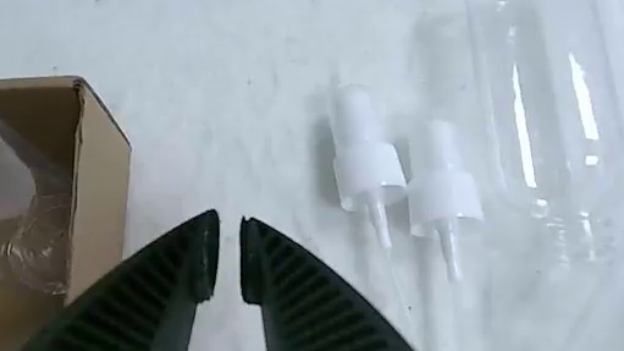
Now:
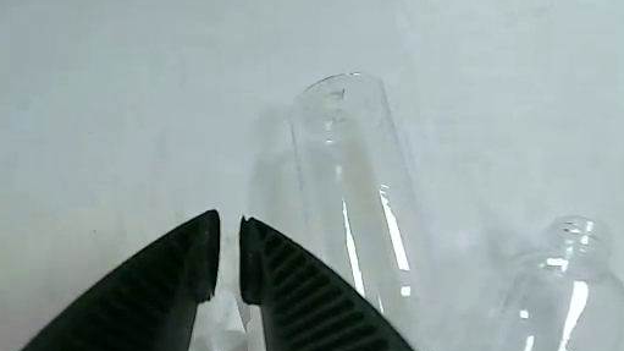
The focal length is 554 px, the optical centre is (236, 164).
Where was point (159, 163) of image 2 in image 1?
[314, 17]
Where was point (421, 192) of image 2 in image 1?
[605, 62]
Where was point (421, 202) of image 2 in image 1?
[604, 73]
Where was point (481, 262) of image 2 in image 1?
out of view
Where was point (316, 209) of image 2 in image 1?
[485, 74]
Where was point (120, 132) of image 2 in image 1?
out of view
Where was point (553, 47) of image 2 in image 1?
out of view
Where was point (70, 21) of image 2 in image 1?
out of view
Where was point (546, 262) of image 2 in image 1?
out of view
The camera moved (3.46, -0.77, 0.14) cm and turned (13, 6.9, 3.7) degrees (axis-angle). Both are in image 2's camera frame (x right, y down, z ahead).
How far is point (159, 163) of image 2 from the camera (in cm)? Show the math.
Same point in image 1: (314, 17)
Lens distortion: small
Without the rotation = (314, 17) rotated by (-13, -6.9, -3.7) degrees = (240, 144)
Disparity in x = 240 - 159 = 81 px
Pixels from centre = 240 - 236 = 4 px
Depth = (focal length * move right - pixels from centre * move ahead) / disparity = (554 * 3.46 - 4 * 0.14) / 81 = (1916.84 - 0.56) / 81 = 1916.28 / 81 = 23.7 cm
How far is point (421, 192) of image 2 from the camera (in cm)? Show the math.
Same point in image 1: (605, 62)
Lens distortion: small
Without the rotation = (605, 62) rotated by (-13, -6.9, -3.7) degrees = (507, 172)
Disparity in x = 507 - 421 = 86 px
Pixels from centre = 507 - 236 = 271 px
Depth = (focal length * move right - pixels from centre * move ahead) / disparity = (554 * 3.46 - 271 * 0.14) / 86 = (1916.84 - 37.94) / 86 = 1878.9 / 86 = 21.8 cm
